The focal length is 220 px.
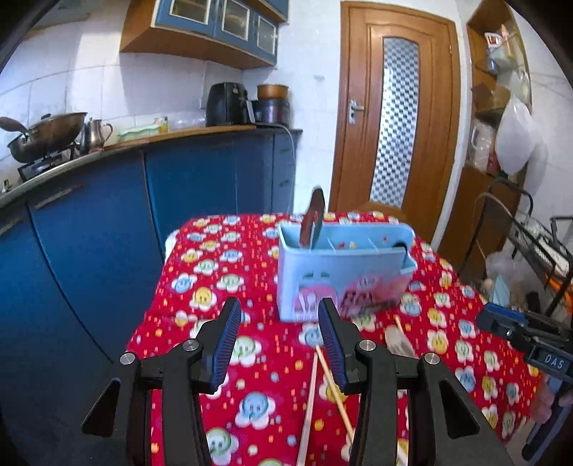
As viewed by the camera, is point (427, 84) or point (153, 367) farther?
point (427, 84)

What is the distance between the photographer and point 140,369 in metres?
0.06

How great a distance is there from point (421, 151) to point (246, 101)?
1.18 metres

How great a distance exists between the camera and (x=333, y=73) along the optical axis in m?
1.18

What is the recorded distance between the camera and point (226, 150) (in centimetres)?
87.1

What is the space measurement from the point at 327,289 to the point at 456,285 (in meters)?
0.31

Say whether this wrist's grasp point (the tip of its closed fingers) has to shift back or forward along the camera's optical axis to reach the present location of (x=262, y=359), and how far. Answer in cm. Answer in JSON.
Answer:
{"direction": "forward", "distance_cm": 9.2}

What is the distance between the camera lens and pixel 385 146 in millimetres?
1303

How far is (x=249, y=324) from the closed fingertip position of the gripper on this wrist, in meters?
0.15

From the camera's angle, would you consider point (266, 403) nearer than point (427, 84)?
Yes

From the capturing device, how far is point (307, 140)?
1513mm

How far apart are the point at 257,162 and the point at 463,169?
4.273ft

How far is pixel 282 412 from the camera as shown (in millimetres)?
170

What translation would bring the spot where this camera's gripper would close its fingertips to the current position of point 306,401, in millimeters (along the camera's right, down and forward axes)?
(24, 120, 49)

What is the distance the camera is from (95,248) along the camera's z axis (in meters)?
0.45

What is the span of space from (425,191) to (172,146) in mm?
1549

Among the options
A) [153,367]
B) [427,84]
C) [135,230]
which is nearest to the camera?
[153,367]

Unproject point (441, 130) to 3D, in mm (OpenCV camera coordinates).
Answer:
(1079, -779, 1053)

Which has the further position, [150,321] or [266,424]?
[150,321]

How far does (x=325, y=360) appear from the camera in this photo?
222mm

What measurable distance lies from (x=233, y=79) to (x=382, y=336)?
6.029ft

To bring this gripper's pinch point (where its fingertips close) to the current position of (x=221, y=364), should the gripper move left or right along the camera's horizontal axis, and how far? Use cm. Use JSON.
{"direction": "left", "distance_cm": 2.3}

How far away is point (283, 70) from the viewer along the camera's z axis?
1.29m

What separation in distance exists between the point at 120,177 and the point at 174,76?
92.1cm

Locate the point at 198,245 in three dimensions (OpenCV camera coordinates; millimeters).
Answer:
(-164, -1, 414)

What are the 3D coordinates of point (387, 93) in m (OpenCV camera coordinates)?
(0.715, -1.030, 1.110)

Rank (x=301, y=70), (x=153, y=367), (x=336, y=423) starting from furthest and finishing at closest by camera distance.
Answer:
(x=301, y=70) > (x=336, y=423) > (x=153, y=367)
